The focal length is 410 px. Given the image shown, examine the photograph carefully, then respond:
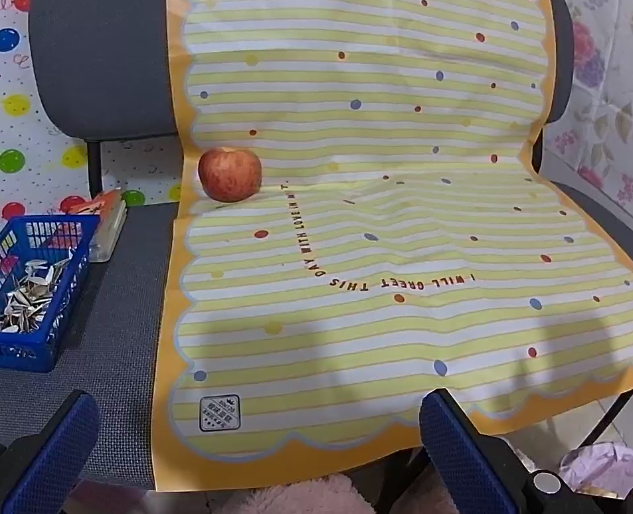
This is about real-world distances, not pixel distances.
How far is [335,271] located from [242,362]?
0.422ft

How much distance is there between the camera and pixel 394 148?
576 millimetres

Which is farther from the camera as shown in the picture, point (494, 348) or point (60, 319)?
point (494, 348)

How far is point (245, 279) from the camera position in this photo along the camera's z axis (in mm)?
380

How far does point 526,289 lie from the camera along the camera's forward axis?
15.17 inches

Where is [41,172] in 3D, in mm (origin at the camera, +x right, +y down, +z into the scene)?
(-448, -148, 558)

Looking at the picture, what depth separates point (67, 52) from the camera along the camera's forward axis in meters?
0.397

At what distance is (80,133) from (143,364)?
339 mm

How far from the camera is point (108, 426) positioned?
25.2cm

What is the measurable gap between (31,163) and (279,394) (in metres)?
0.567

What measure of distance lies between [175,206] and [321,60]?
262mm

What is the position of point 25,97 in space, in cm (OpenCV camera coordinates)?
(-42.9, -25.5, 47.3)

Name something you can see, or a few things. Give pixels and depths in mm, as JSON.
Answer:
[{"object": "yellow striped sheet", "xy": [360, 202], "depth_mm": 514}, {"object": "apple", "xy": [230, 173], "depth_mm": 471}, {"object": "blue basket", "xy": [21, 295], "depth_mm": 306}, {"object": "grey chair", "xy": [101, 49], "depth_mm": 407}]

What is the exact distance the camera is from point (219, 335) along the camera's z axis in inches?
12.82

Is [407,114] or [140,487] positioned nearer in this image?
[140,487]

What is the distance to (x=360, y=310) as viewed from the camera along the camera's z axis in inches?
13.60

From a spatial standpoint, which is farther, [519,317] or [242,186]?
[242,186]

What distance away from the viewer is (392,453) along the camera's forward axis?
0.284m
